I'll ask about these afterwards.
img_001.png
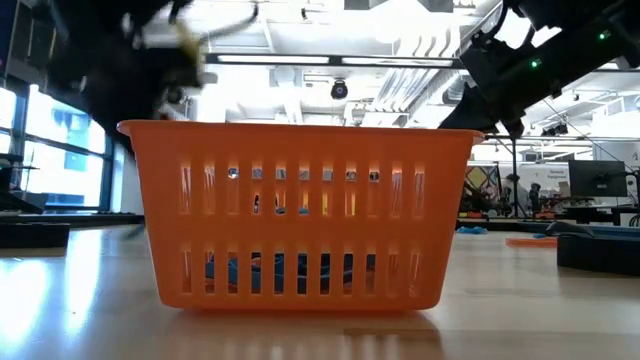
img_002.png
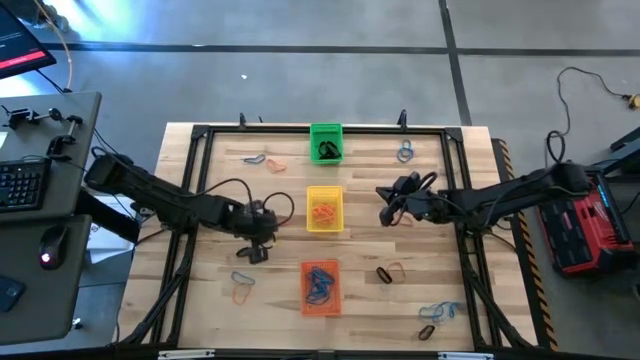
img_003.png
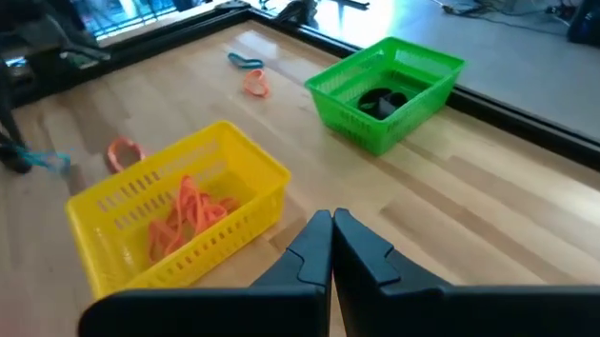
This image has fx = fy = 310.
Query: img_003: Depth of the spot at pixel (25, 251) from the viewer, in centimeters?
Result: 28.9
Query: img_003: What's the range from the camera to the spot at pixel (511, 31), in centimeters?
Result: 225.4
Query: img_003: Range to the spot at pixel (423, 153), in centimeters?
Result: 32.4
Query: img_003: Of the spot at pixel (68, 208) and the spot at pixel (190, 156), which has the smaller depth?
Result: spot at pixel (68, 208)
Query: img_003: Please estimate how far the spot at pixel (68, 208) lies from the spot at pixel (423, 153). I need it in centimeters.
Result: 32.7
